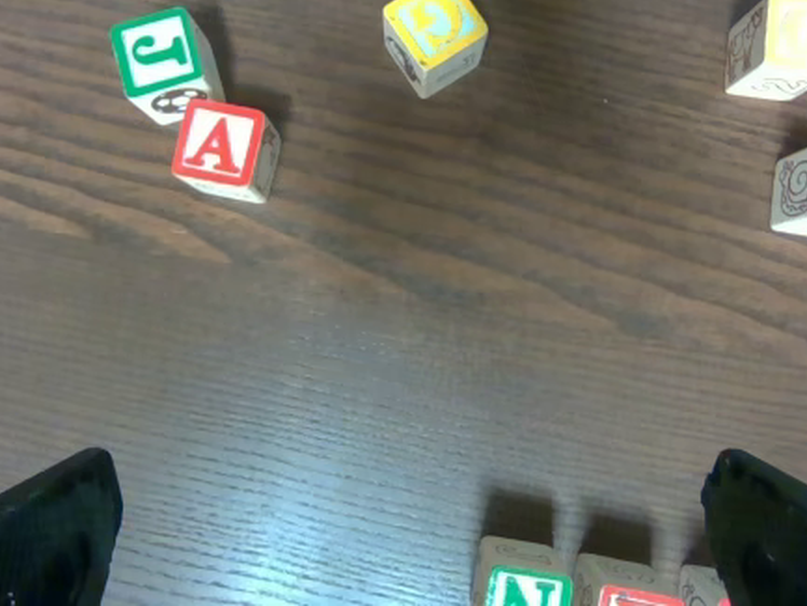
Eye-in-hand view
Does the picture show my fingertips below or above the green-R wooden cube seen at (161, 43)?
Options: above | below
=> below
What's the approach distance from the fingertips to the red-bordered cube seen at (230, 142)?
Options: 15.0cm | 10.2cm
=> 15.0cm
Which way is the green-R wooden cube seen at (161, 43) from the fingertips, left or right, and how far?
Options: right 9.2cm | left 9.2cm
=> left 9.2cm
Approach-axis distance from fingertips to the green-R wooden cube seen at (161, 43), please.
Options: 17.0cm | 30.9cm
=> 17.0cm
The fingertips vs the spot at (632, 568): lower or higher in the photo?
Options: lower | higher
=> higher
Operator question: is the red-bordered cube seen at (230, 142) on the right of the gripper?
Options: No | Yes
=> No
